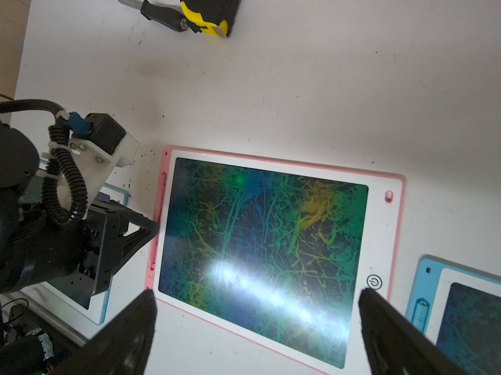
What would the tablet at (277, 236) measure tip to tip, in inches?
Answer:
Around 11.0 in
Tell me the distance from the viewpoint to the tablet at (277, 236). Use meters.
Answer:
Around 0.244 m
